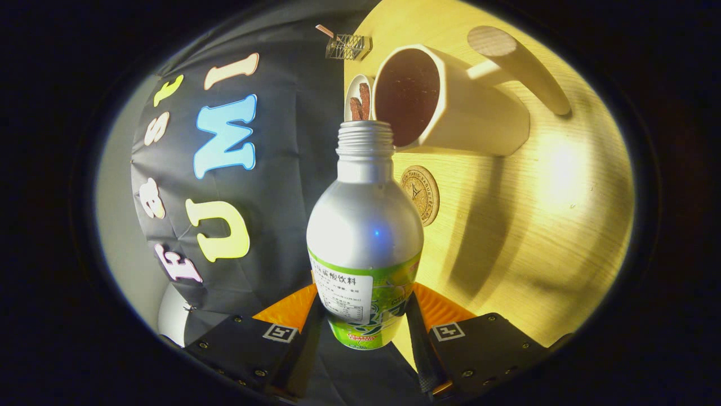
**Which of the coaster at column 421, row 194 and the surface at column 460, row 210 is at the greater distance from the camera?**
coaster at column 421, row 194

**Order the small white dish at column 355, row 92 and the bottle at column 365, row 225 by distance to the camera: which is closest?**
bottle

**For this image, determine the depth of the surface at column 495, row 184. (in mm) No need to be exact.**
150

